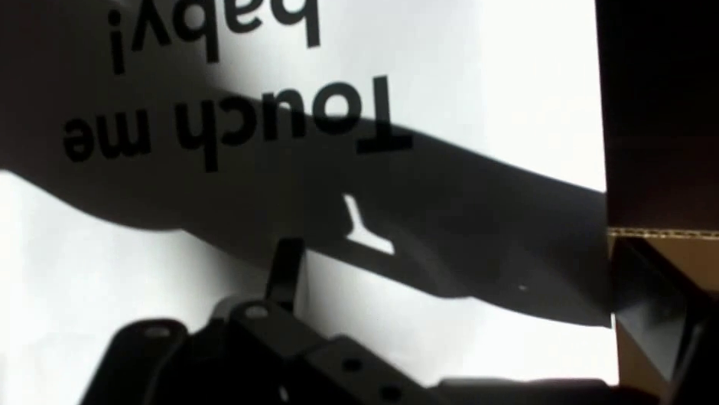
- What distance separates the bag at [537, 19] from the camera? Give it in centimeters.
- around 15.2 cm
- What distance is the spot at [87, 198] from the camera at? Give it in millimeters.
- around 196 mm
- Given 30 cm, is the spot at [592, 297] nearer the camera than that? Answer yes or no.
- yes
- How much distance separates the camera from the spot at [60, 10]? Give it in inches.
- around 7.6 in
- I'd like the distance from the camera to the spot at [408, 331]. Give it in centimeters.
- around 16.7 cm
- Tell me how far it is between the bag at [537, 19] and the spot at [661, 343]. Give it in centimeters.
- around 8.8 cm
